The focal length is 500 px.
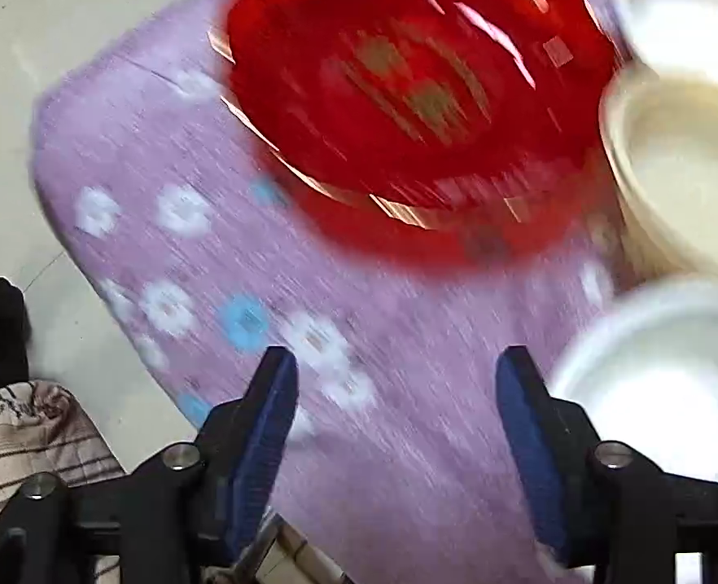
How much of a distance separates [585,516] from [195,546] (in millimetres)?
59

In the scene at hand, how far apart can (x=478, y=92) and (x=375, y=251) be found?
111mm

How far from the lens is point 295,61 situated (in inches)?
9.54

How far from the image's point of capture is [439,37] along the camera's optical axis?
260mm

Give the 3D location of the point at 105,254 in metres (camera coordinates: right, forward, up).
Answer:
(-0.124, 0.222, 0.015)

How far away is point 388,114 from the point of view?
9.72 inches

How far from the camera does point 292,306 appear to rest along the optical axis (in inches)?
8.46

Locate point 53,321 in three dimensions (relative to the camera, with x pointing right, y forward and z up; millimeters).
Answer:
(-681, 967, -86)

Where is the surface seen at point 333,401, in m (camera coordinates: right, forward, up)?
(-0.011, 0.206, -0.046)

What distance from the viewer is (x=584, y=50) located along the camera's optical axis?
0.223 meters

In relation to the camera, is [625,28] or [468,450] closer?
[468,450]

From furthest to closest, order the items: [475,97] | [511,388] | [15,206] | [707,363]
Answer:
1. [15,206]
2. [475,97]
3. [707,363]
4. [511,388]

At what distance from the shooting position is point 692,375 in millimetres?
186

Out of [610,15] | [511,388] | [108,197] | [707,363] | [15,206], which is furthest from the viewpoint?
[15,206]

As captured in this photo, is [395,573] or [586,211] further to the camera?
[586,211]

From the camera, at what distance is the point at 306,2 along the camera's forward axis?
24.5 centimetres

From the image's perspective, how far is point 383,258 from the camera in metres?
0.225

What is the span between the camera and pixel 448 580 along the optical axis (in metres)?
0.190

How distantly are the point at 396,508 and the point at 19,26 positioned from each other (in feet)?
5.680

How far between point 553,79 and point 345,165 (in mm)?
125

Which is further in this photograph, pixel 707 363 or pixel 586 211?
pixel 586 211

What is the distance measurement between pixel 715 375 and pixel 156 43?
33.9 centimetres

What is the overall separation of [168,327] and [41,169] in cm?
12.7
